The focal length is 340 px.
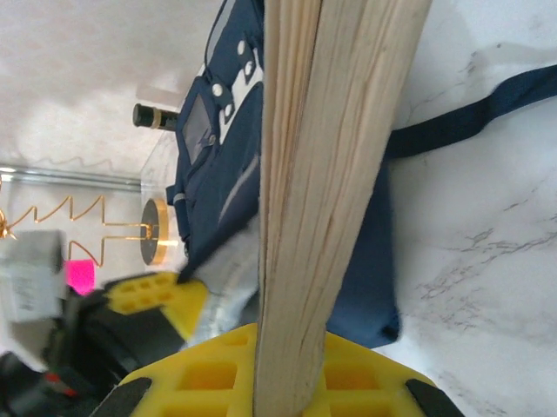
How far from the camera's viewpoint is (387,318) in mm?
260

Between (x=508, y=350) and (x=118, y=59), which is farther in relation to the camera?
(x=118, y=59)

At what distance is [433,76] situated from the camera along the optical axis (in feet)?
0.853

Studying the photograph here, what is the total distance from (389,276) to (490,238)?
7.3 centimetres

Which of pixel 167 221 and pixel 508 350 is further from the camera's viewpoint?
pixel 167 221

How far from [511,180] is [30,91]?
755 millimetres

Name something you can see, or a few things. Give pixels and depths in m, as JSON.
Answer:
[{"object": "backpack", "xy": [218, 166], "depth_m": 0.386}]

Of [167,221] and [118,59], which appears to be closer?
[118,59]

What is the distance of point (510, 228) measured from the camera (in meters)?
0.212

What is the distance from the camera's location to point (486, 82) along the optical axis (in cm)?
22.9

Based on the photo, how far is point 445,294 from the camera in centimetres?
24.3

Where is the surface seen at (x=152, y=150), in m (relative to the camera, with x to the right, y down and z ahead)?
(-0.324, -0.157, 0.880)

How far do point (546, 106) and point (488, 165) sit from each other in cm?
4.5

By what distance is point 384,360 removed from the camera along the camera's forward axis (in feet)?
0.233

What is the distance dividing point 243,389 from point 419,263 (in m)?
0.230

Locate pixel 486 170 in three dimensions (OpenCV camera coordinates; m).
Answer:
(0.138, -0.027, 0.226)

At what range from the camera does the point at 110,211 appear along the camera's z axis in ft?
3.134

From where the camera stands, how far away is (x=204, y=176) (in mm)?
436
